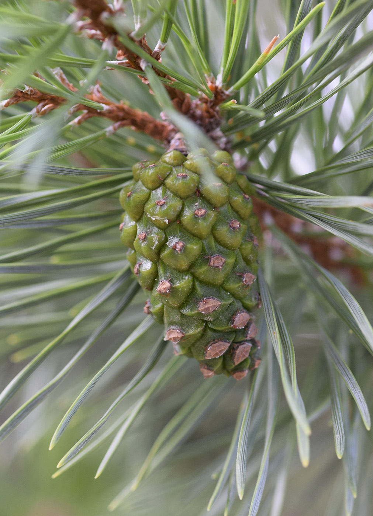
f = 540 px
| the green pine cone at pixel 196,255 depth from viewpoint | 10cm |
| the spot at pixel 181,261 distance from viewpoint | 10cm |
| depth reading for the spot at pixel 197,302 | 10cm |
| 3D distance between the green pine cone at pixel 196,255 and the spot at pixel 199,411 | 6cm |
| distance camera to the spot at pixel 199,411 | 14cm |
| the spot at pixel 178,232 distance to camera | 10cm |
